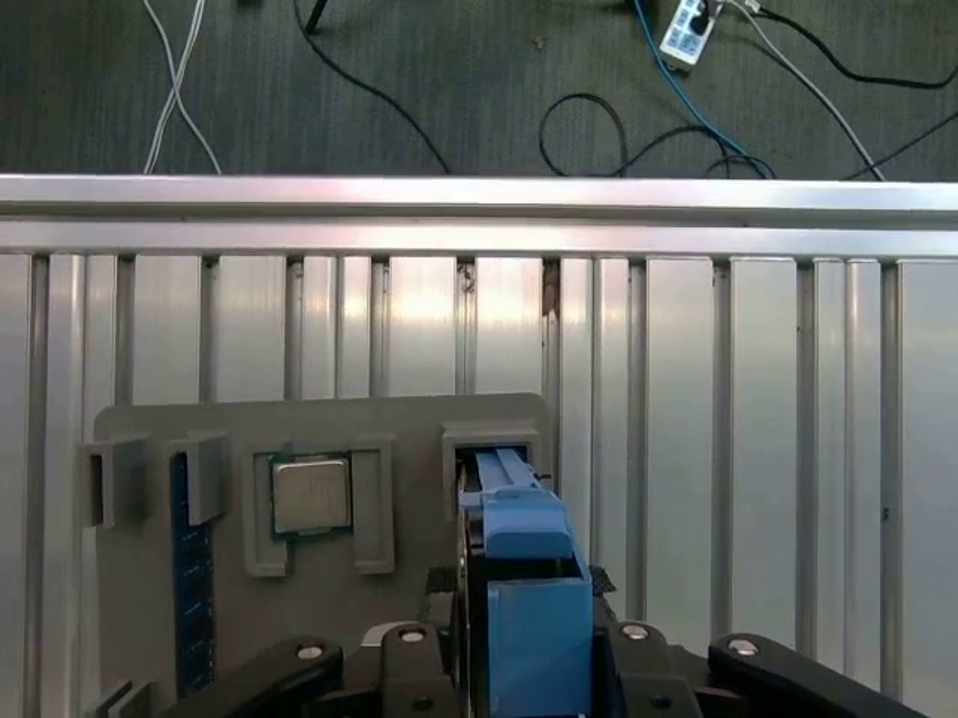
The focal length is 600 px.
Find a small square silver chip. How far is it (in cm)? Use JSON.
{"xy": [310, 486], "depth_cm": 25.7}
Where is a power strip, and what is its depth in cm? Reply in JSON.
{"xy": [683, 45], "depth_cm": 110.8}
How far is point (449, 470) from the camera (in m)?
0.236
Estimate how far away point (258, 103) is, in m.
1.129
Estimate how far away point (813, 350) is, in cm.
28.0
